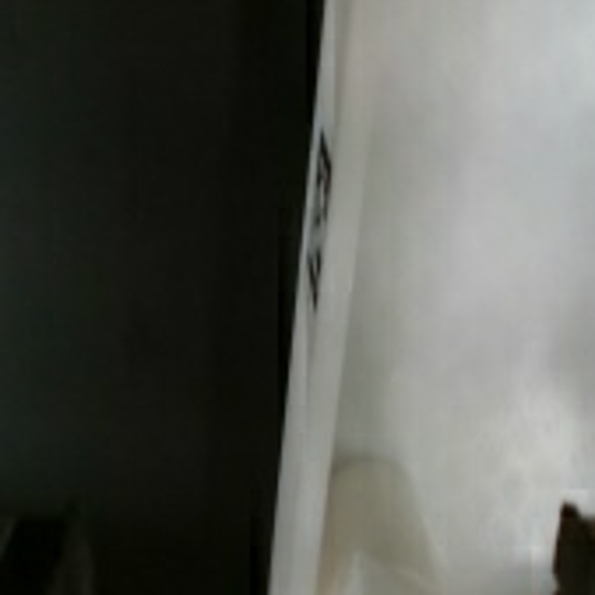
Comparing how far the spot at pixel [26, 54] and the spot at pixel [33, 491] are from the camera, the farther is the spot at pixel [33, 491].
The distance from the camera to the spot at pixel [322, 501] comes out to 134 mm.
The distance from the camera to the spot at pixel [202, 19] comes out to 129 mm.
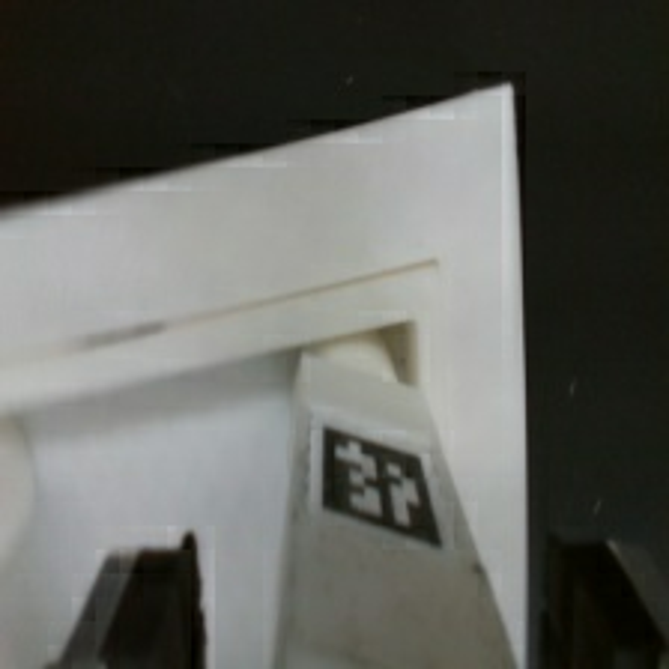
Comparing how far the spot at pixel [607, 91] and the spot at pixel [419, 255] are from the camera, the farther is the spot at pixel [607, 91].
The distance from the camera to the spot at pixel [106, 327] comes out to 118 mm.
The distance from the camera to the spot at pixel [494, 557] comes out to 129 mm.
